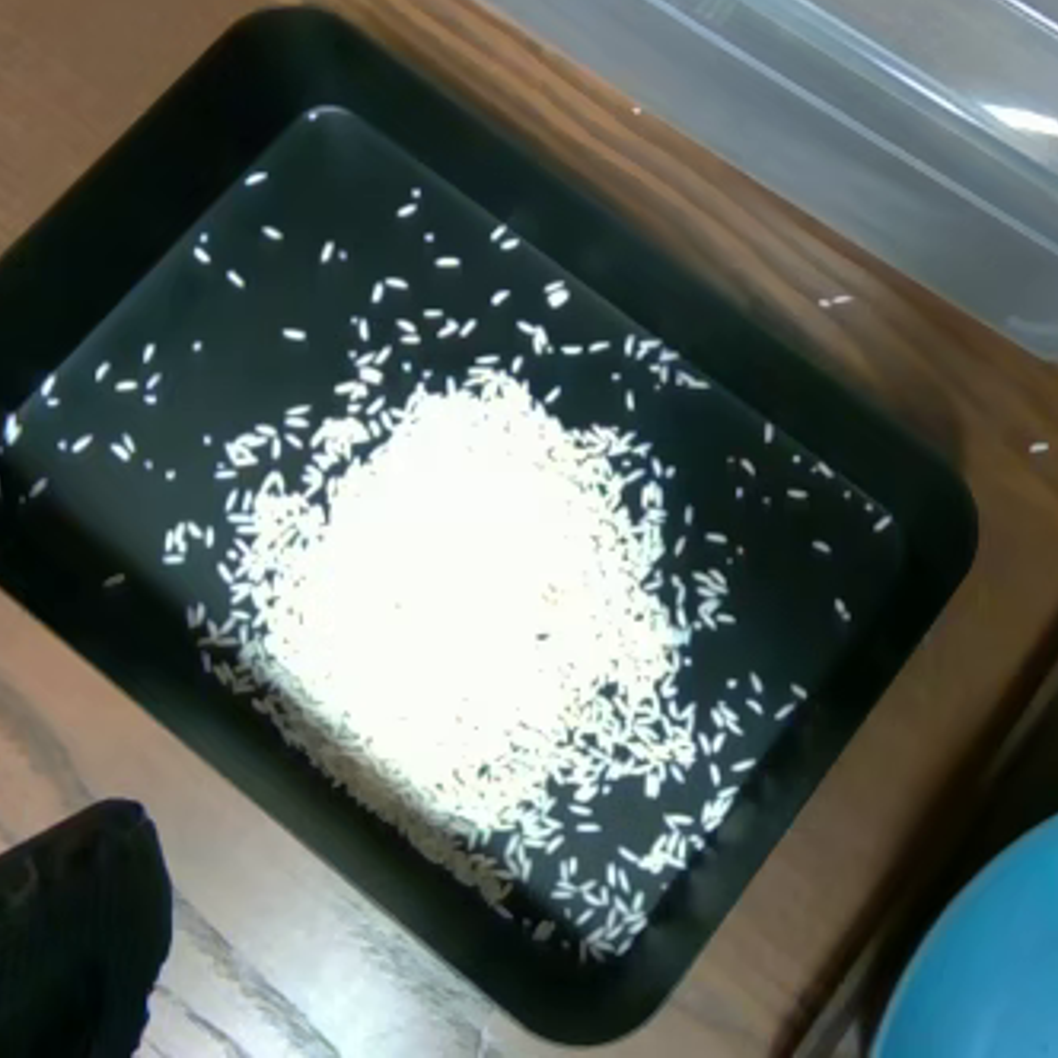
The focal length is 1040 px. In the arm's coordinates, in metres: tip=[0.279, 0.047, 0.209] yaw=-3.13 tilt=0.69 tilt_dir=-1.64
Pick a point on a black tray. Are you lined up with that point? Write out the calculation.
Black tray: at (297, 106)
Going straight down, the gripper lands at: (593, 770)
Offset right in the picture ~ -0.103 m
Offset up in the picture ~ 0.212 m
Picture right, in the arm's axes = (cos(yaw), sin(yaw)) = (cos(-3.13), sin(-3.13)) = (-1.000, -0.012)
Picture up, in the arm's axes = (-sin(yaw), cos(yaw)) = (0.012, -1.000)
Move = offset right * picture right + offset up * picture up = -0.103 * (-1.000, -0.012) + 0.212 * (0.012, -1.000) = (0.106, -0.211) m
New position = tip + move = (0.279, 0.047) + (0.106, -0.211) = (0.385, -0.164) m
Length of the move = sqrt(0.106**2 + (-0.211)**2) = 0.236 m
Lined up (within 0.02 m)? 0.236 >= 0.02, so no
